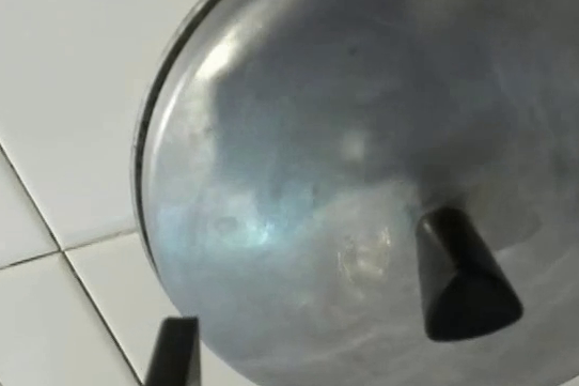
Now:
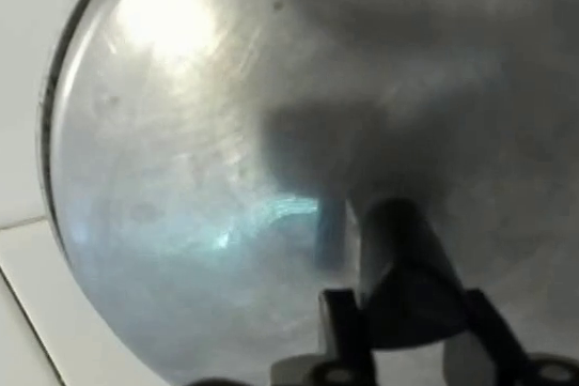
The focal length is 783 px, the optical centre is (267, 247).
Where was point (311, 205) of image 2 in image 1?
[371, 216]
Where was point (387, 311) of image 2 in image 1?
[448, 311]
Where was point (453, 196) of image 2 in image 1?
[489, 204]
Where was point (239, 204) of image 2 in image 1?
[310, 217]
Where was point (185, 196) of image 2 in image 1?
[256, 217]
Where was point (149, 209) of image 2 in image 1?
[225, 229]
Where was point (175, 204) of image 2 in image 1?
[248, 225]
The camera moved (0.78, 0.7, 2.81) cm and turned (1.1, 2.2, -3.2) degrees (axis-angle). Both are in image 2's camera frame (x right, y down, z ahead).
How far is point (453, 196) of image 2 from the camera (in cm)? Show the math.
Same point in image 1: (489, 204)
Lens distortion: small
Corrected for the turn = (489, 204) rotated by (-1.1, -2.2, 3.2) degrees = (458, 231)
Parallax in y = 231 - 196 = 35 px
Pixels from centre = 231 - 247 = -16 px
Depth = (focal length * move down - pixels from centre * move ahead) / parallax = (783 * 0.7 - (-16) * 2.81) / 35 = (548.1 - (-44.96)) / 35 = 593.06 / 35 = 16.9 cm
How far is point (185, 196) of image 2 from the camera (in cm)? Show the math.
Same point in image 1: (256, 217)
Lens distortion: small
Corrected for the turn = (256, 217) rotated by (-1.1, -2.2, 3.2) degrees = (227, 231)
Parallax in x = 227 - 185 = 42 px
Pixels from centre = 227 - 267 = -40 px
Depth = (focal length * move right - pixels from centre * move ahead) / parallax = (783 * 0.78 - (-40) * 2.81) / 42 = (610.74 - (-112.4)) / 42 = 723.14 / 42 = 17.2 cm
